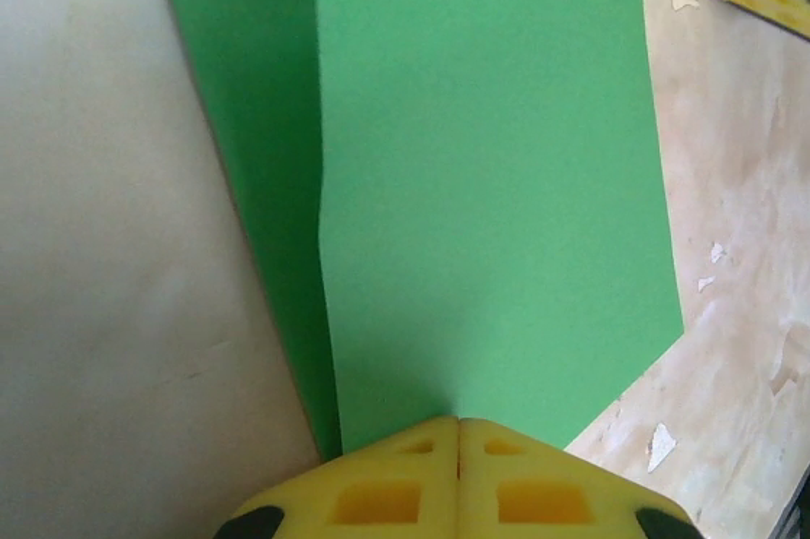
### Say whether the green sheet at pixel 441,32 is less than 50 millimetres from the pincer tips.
no

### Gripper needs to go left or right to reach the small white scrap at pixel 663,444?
Right, as far as I can tell.

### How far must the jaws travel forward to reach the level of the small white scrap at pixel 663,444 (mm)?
46 millimetres more.

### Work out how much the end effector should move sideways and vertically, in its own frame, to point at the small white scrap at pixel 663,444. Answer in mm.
It's 57 millimetres right and 47 millimetres down in the gripper's frame.

